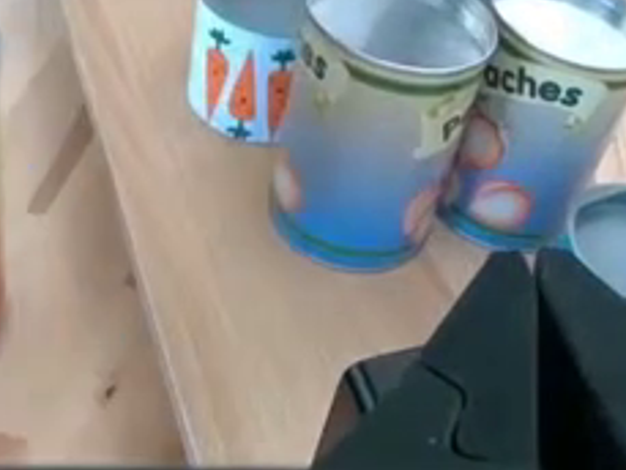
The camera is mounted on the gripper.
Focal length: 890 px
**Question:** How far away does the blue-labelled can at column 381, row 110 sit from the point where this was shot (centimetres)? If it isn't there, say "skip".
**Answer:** ~29.0 centimeters.

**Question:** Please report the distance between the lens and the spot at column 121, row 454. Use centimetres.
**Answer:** ~33.1 centimeters.

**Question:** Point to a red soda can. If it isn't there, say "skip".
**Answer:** skip

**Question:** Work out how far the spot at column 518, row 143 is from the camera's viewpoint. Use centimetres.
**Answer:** ~32.7 centimeters.

